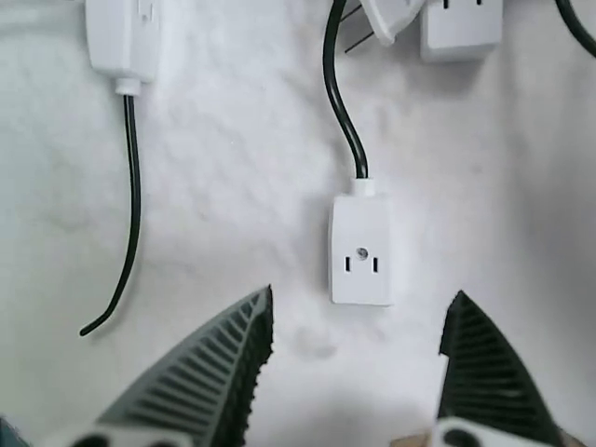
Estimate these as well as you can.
Query: Does the plug at (360, 225) measure wider than 0.6 inches across?
Result: Yes.
Query: What's the span of the plug at (360, 225) along its longest direction?
Result: I make the plug at (360, 225) about 2 inches.
Query: Quick one: depth of the plug at (360, 225)?
Result: I'd say 7 inches.
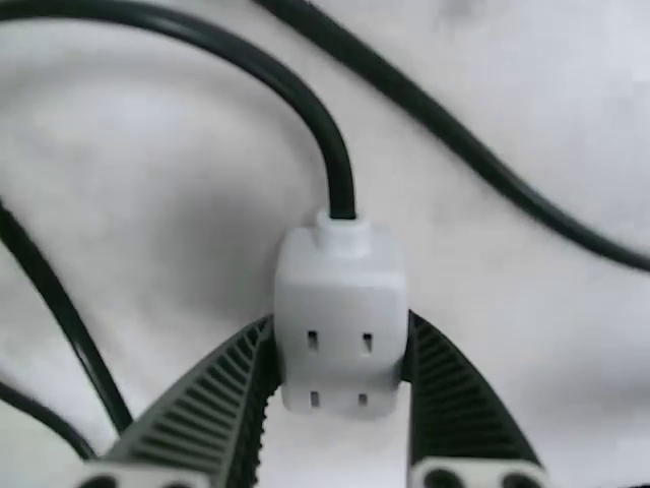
Query: Does the white plug at (341, 305) measure wider than 0.52 inches across?
Result: Yes.
Query: Quick one: depth of the white plug at (341, 305)?
Result: I'd say 4 inches.
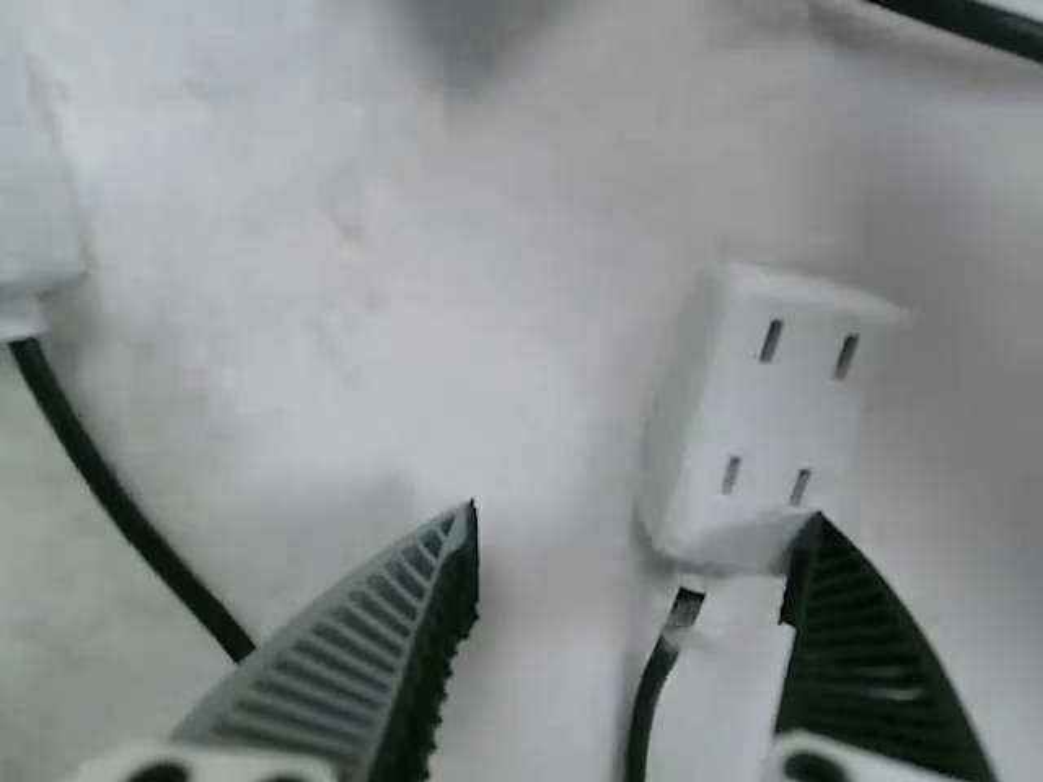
Query: Does the white outlet block at (752, 432) measure wider than 2.6 inches across?
Result: No.
Query: Quick one: depth of the white outlet block at (752, 432)?
Result: I'd say 5 inches.
